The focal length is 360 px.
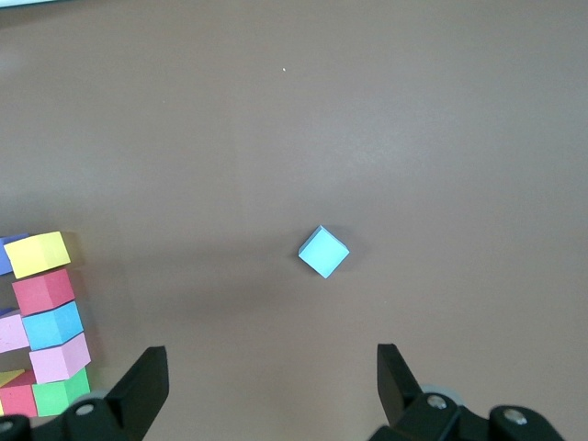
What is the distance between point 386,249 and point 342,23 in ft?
1.31

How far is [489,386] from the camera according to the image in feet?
2.16

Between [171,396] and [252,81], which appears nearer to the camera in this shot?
[252,81]

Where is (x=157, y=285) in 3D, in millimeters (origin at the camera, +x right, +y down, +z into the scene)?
(-260, 119, 664)

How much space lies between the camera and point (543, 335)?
0.64 m

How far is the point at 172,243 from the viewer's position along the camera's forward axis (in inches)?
25.76

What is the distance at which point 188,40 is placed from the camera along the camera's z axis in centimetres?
61.5

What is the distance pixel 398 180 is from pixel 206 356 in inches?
19.04

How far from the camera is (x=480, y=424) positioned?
101 mm

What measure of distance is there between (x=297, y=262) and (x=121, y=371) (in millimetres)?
406

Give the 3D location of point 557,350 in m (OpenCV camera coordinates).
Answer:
(0.479, 0.236, 0.646)

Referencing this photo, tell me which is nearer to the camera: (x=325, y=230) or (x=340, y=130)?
(x=325, y=230)

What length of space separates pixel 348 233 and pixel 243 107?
29.0cm

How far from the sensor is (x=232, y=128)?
628 millimetres

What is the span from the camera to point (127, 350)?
681mm

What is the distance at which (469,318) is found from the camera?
647mm

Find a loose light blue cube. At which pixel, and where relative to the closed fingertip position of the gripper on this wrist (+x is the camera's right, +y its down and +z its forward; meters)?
[323,251], offset (0.056, -0.012, 0.420)

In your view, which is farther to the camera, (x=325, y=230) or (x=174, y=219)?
(x=174, y=219)
